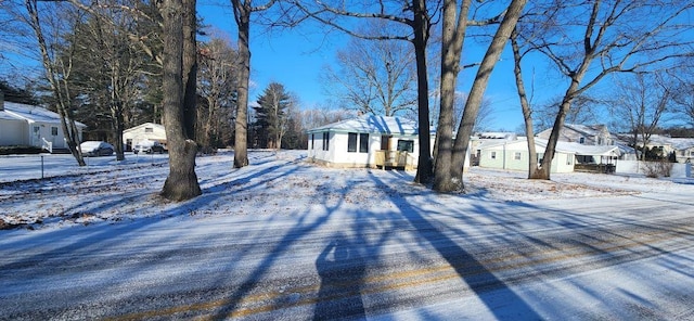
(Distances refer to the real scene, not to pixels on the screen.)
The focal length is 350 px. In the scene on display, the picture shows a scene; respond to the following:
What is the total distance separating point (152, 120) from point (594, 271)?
53.7m

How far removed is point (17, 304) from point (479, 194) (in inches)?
402

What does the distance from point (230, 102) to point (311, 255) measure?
47.4 metres

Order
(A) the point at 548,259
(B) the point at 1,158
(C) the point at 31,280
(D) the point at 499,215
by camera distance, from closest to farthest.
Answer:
1. (C) the point at 31,280
2. (A) the point at 548,259
3. (D) the point at 499,215
4. (B) the point at 1,158

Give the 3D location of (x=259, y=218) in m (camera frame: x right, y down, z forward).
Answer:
(-1.58, 1.05, 6.32)

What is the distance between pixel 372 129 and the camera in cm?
2106

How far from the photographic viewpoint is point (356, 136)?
2069cm

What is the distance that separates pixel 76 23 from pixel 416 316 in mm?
21769

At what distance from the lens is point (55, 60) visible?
59.7ft

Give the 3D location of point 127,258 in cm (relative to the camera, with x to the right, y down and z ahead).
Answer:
(-251, 112, 399)

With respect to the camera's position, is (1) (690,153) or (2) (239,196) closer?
(2) (239,196)

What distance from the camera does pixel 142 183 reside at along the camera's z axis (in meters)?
10.5

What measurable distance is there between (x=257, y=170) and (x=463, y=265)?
1268 cm

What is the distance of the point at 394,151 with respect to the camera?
20.8 metres

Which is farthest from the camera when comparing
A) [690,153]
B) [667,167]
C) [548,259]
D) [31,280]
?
[690,153]

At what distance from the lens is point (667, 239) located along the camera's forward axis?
227 inches

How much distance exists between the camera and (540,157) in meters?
35.9

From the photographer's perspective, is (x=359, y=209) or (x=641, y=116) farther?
(x=641, y=116)

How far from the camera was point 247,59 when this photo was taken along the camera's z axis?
16.6 meters

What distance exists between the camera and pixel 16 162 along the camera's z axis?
18688 millimetres

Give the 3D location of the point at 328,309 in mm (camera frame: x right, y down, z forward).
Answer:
(-155, 1221, 2859)

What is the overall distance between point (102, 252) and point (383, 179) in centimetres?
1109

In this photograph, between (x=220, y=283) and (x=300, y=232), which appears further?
(x=300, y=232)
